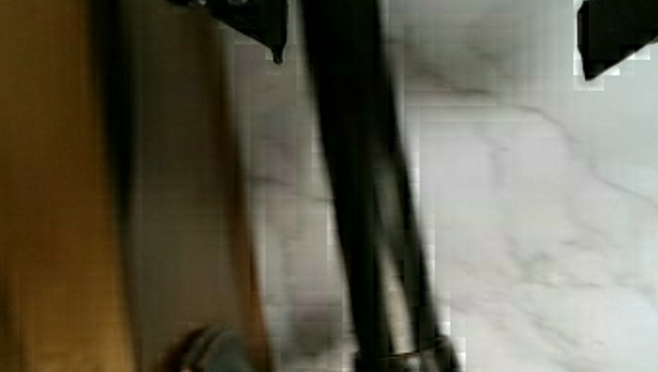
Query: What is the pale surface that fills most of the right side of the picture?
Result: It is a white surface with grey, marble-like veining.
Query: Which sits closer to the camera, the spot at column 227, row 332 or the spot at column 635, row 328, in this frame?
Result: spot at column 227, row 332
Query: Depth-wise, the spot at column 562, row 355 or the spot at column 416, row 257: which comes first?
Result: spot at column 416, row 257
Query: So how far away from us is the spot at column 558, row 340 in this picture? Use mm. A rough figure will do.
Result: 222
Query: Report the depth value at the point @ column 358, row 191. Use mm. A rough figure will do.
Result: 144
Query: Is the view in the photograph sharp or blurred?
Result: Much of the view is blurred.
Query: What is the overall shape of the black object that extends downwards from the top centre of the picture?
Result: It is long and narrow, and it splits into two thin strips towards the bottom.
